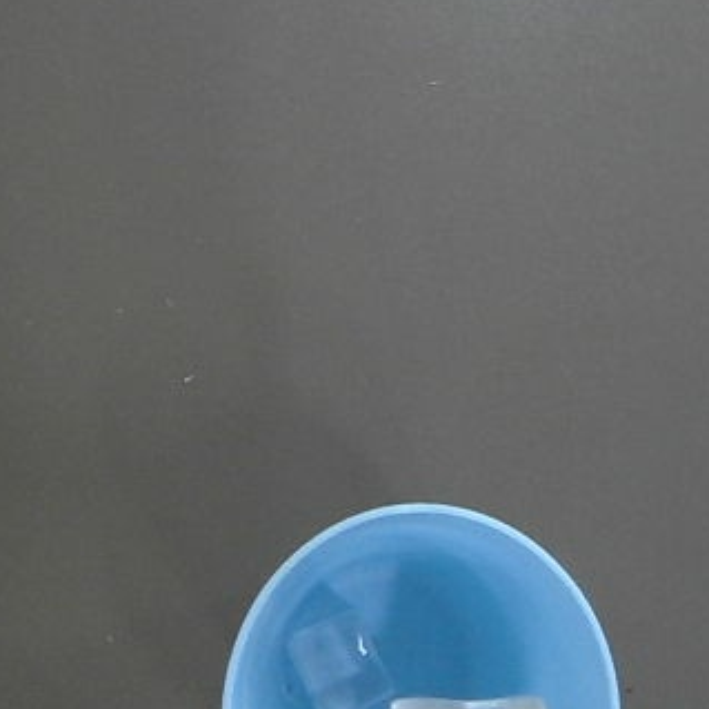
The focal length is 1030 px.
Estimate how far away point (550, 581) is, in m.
0.212
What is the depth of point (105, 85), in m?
0.309
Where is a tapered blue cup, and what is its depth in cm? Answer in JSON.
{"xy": [458, 601], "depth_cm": 26.4}
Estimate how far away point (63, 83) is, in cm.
30.8
